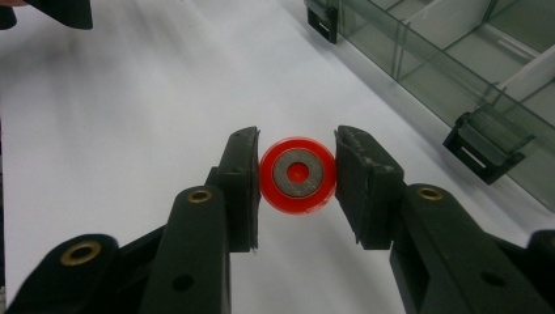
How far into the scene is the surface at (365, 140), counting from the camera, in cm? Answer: 8.8 cm.
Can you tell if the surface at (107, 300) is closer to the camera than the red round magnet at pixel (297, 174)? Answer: Yes.
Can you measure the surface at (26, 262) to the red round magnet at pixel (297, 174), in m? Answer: 0.193 m.
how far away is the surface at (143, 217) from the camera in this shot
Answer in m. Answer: 0.168 m.
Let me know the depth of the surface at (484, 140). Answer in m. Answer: 0.110 m.
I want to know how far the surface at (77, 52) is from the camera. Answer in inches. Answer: 10.2 in.
